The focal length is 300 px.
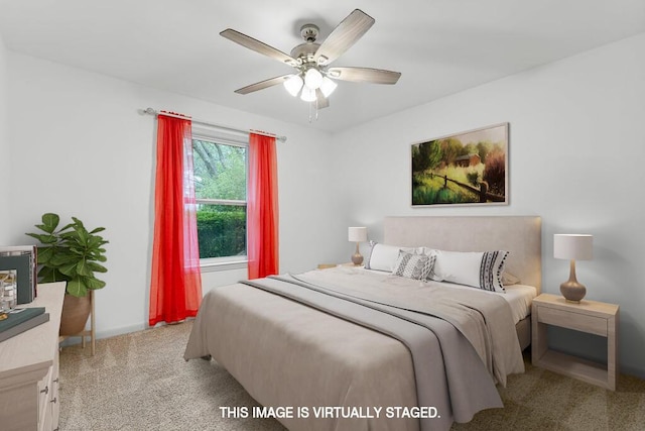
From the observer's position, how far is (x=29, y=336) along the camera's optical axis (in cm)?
118

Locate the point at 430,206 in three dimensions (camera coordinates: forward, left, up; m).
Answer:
(3.80, -1.36, 0.11)

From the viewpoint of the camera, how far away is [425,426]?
1407 millimetres

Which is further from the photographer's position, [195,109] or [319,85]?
[195,109]

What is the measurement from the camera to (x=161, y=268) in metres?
3.43

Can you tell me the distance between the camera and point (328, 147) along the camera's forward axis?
203 inches

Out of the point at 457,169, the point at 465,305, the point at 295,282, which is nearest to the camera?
the point at 465,305

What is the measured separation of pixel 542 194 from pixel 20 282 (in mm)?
3975

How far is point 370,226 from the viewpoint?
460 cm

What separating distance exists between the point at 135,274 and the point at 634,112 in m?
4.84

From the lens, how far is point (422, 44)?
8.34 feet

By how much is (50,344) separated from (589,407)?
119 inches

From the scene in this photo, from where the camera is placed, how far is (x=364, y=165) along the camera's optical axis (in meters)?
4.65

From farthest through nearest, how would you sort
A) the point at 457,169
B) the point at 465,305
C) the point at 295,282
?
the point at 457,169
the point at 295,282
the point at 465,305

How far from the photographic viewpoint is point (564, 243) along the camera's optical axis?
243 cm

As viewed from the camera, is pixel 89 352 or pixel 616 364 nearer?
pixel 616 364

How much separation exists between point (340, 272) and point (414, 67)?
223 centimetres

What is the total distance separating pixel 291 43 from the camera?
2.52 m

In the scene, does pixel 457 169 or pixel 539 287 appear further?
pixel 457 169

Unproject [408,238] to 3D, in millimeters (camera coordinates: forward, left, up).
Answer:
(3861, -1098, -295)

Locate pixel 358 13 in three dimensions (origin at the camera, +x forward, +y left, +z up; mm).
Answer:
(1645, -194, 1094)

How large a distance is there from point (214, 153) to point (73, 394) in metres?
2.83

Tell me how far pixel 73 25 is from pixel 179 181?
1624 mm
